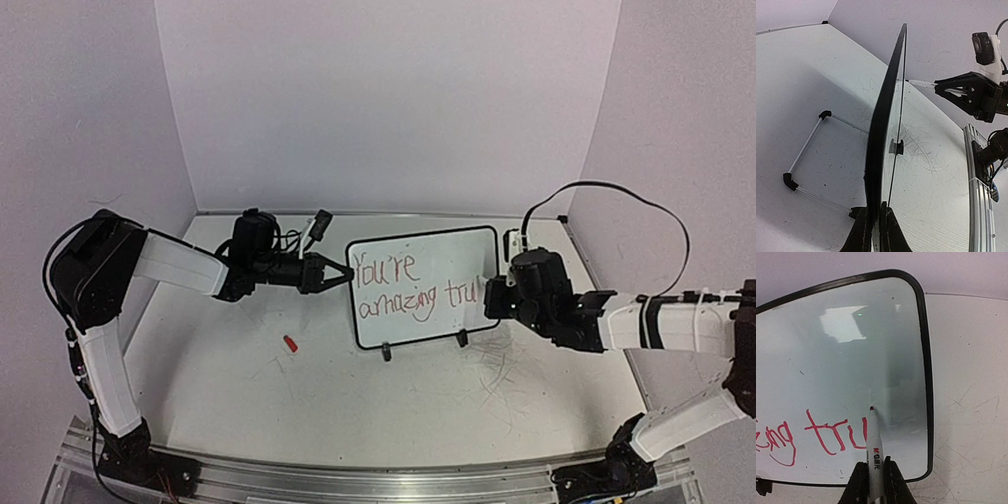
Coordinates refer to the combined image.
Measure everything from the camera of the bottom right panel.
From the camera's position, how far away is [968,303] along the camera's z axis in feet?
1.31

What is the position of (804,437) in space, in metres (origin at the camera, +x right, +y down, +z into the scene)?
(-0.077, 0.060, 0.164)

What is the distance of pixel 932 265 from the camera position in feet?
1.29

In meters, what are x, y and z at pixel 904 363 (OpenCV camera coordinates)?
(0.017, -0.011, 0.133)

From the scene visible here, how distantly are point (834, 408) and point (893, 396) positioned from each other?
51 millimetres

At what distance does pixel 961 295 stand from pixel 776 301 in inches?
17.95

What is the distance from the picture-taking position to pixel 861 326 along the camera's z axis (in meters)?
0.12

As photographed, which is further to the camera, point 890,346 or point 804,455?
point 804,455

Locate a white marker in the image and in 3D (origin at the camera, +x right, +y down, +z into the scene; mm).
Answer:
(874, 446), at (-4, 40, 102)

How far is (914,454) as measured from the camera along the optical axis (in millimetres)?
172

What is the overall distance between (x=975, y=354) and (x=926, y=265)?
26.6cm

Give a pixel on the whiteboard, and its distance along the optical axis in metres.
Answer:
(842, 346), 0.128 metres

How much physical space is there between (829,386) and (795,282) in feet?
1.63

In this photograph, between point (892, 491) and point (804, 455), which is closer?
point (892, 491)

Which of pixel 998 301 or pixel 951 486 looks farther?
pixel 998 301

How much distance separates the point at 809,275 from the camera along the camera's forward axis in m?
0.45

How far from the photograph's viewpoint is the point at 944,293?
0.46 m

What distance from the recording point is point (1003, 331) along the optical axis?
0.34 m

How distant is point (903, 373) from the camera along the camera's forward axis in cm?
13.7
